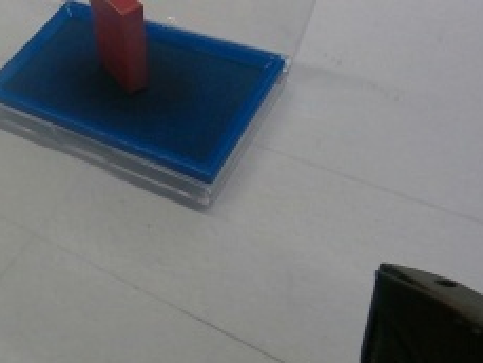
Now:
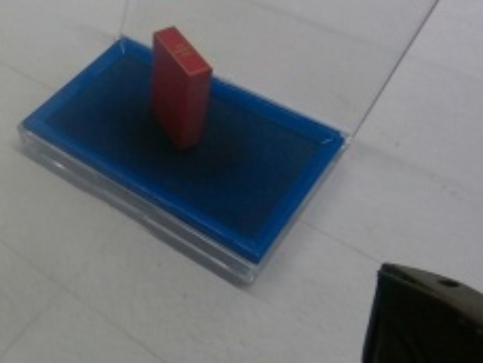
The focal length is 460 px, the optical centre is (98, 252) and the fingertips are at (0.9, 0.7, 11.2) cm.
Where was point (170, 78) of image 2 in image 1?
[108, 24]
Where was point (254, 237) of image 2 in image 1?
[207, 162]
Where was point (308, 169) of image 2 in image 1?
[252, 94]
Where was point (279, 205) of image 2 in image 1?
[227, 129]
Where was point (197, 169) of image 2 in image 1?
[148, 109]
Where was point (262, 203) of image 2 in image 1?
[212, 130]
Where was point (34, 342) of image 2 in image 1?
[11, 286]
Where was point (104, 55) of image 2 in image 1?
[52, 20]
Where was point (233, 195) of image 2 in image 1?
[183, 126]
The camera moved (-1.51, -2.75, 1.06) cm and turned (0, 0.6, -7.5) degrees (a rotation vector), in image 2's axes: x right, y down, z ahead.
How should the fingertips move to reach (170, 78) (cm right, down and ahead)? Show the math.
Same point in image 1: (108, 24)
Lens distortion: small
Corrected for the turn = (108, 24) rotated by (0, -0.6, 7.5) degrees = (133, 27)
Disparity in y = 27 − 78 = -51 px
Pixels from centre = 27 − 252 = -225 px
Depth = (focal length × move down − pixels from centre × move ahead) / disparity = (460 × (-2.75) − (-225) × 1.06) / (-51) = (-1265 − (-238.5)) / (-51) = -1026.5 / (-51) = 20.1 cm
Right of the camera = (x − centre x) × depth / focal length = (170 − 98) × 20.1 / 460 = 3.1 cm
Down from the camera = (y − centre y) × depth / focal length = (78 − 252) × 20.1 / 460 = -7.6 cm
Offset = (right, down, depth) − fingertips = (3.1, -7.6, 20.1) − (0.9, 0.7, 11.2) = (2.2, -8.3, 8.9) cm
If I closed now, would that point be between the fingertips? no
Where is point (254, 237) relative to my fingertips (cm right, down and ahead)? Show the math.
Same point in image 1: (207, 162)
Lens distortion: small
Corrected for the turn = (207, 162) rotated by (0, -0.6, 7.5) degrees = (213, 177)
Disparity in y = 177 − 237 = -60 px
Pixels from centre = 177 − 252 = -75 px
Depth = (focal length × move down − pixels from centre × move ahead) / disparity = (460 × (-2.75) − (-75) × 1.06) / (-60) = (-1265 − (-79.5)) / (-60) = -1185.5 / (-60) = 19.8 cm
Right of the camera = (x − centre x) × depth / focal length = (254 − 98) × 19.8 / 460 = 6.7 cm
Down from the camera = (y − centre y) × depth / focal length = (237 − 252) × 19.8 / 460 = -0.6 cm
Offset = (right, down, depth) − fingertips = (6.7, -0.6, 19.8) − (0.9, 0.7, 11.2) = (5.8, -1.3, 8.6) cm
If I closed now, would that point be between the fingertips? no
